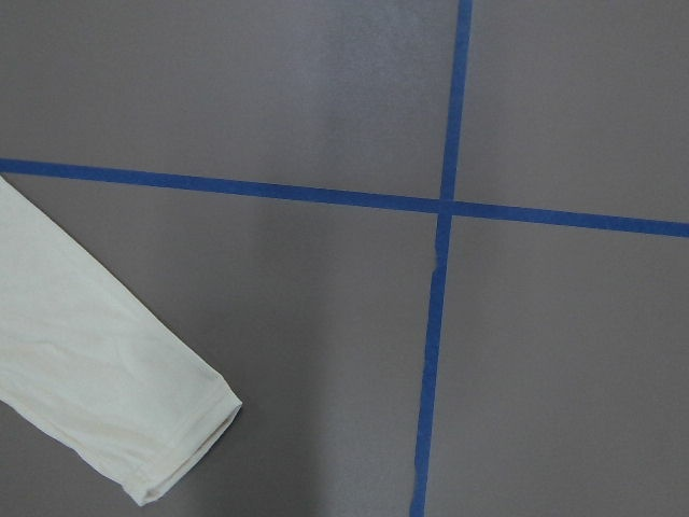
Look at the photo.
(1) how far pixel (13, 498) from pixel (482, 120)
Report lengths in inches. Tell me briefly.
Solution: Going straight from pixel (13, 498) to pixel (482, 120) covers 16.7 inches.
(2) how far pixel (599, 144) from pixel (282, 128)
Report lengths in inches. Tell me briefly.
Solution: Going straight from pixel (599, 144) to pixel (282, 128) covers 8.9 inches.
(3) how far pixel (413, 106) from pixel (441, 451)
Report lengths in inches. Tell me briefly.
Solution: Going straight from pixel (413, 106) to pixel (441, 451) covers 9.6 inches.
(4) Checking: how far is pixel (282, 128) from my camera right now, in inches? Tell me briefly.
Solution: Along the camera's viewing axis, pixel (282, 128) is 14.1 inches out.
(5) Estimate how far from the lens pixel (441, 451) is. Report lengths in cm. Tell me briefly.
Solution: From the lens, pixel (441, 451) is about 34.3 centimeters away.
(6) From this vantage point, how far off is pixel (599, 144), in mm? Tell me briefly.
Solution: The distance from the camera to pixel (599, 144) is 352 millimeters.
